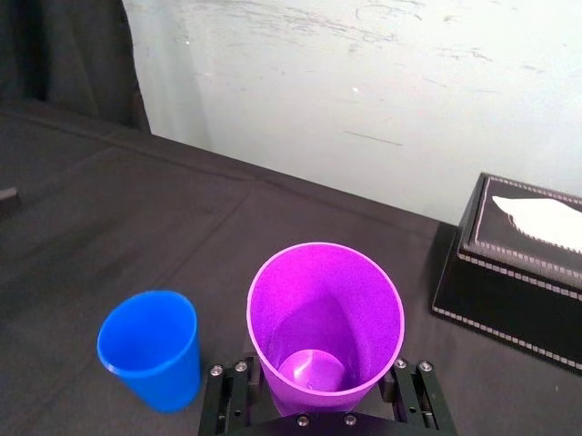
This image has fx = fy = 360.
[request] From where this photo was taken, how far away is the point at 75,167?
[reply] 532 millimetres.
[request] quick check: the point at 238,297 or the point at 106,36 closer to cam?
[reply] The point at 238,297.
[request] camera distance: the point at 421,124 less than the point at 329,169? Reply YES or NO.
[reply] YES.
[request] At what distance from the camera does the point at 198,174 appear?
[reply] 524 millimetres.
[request] For this image, determine the depth of the point at 411,51.
[reply] 590 millimetres.
